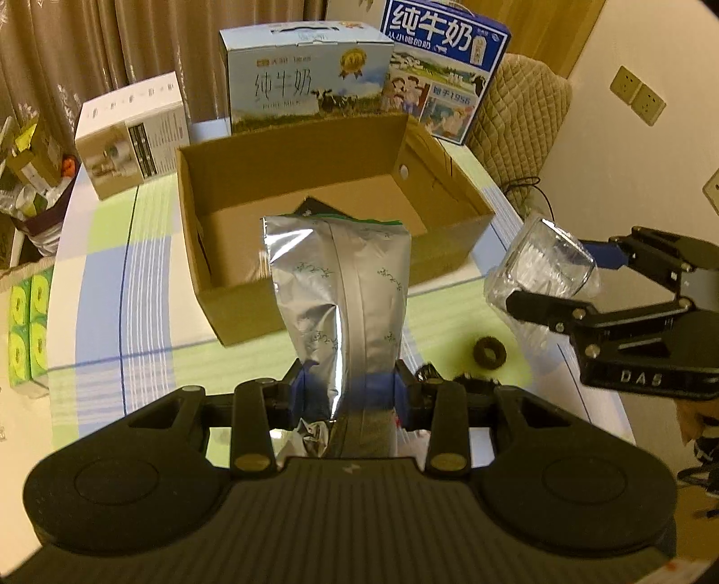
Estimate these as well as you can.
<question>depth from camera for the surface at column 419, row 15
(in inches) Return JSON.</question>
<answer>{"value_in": 17.0}</answer>
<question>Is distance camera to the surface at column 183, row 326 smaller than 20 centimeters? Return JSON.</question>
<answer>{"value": false}</answer>
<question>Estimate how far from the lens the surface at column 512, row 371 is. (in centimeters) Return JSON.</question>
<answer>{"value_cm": 40.4}</answer>
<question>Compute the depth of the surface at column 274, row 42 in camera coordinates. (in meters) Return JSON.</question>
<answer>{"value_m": 0.385}</answer>
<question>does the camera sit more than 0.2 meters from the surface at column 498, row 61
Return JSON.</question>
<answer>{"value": true}</answer>
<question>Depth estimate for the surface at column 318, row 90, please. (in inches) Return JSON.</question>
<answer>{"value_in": 18.9}</answer>
